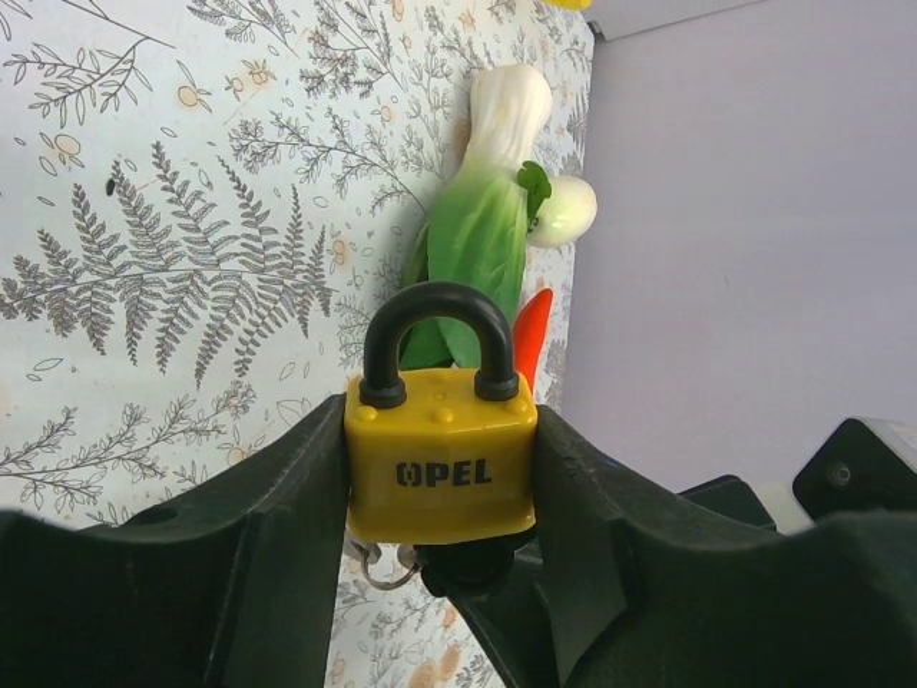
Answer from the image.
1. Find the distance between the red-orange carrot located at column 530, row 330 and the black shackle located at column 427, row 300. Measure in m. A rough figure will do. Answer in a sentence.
The estimated distance from the black shackle located at column 427, row 300 to the red-orange carrot located at column 530, row 330 is 0.36 m.
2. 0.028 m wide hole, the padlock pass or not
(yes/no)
no
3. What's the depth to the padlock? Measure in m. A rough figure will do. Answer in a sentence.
The photo places the padlock at a depth of 0.12 m.
